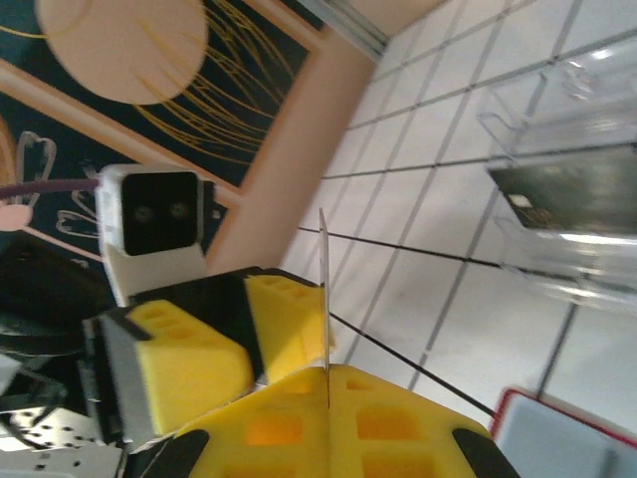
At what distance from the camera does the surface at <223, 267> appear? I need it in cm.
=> 73.6 cm
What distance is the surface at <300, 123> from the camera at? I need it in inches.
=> 30.3 in
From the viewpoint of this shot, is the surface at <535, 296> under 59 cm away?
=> yes
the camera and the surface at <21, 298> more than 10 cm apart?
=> yes
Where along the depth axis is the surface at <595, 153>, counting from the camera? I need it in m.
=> 0.276 m
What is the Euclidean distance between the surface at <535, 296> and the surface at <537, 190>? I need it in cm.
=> 7.8 cm
